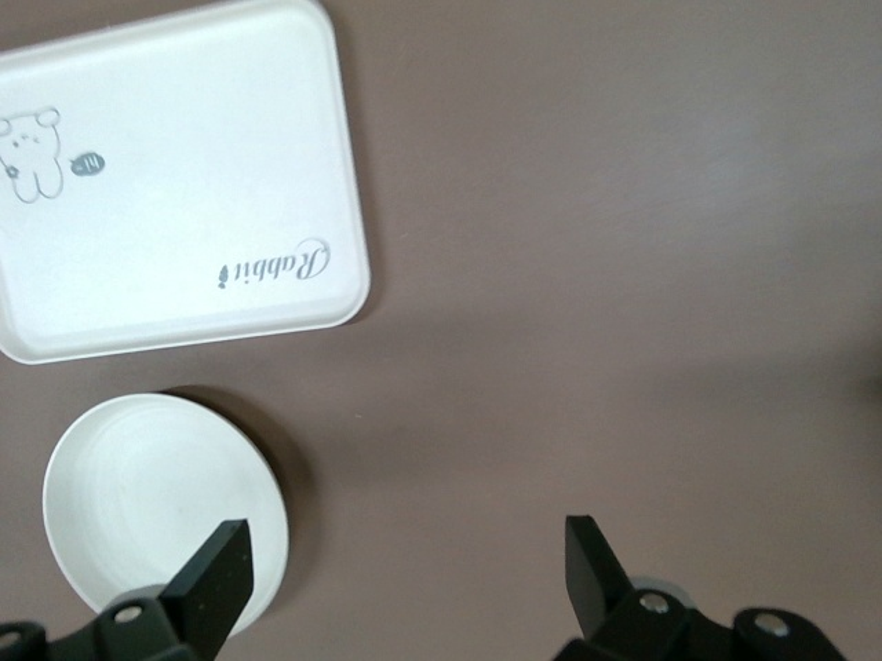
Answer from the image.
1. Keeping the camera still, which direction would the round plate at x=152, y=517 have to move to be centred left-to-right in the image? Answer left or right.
right
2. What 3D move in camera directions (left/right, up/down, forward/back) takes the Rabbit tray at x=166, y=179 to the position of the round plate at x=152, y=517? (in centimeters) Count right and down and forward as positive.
[-3.5, 25.7, 4.6]
